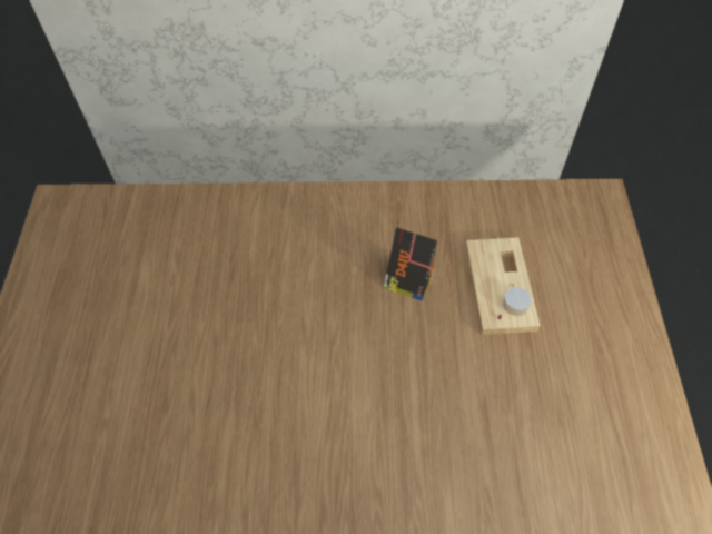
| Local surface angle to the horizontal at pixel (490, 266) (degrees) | 0° |
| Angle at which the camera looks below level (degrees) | 56° |
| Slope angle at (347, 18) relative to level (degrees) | 90° |
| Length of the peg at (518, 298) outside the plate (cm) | 2.0 centimeters |
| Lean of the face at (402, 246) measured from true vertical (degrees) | 22° |
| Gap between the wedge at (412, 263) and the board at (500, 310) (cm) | 6.5 centimeters |
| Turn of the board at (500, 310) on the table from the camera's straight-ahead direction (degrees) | 3° |
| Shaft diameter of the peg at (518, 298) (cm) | 4.0 centimeters |
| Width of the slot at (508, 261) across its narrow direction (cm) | 2.2 centimeters |
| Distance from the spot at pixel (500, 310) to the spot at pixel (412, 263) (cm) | 15.6 centimeters |
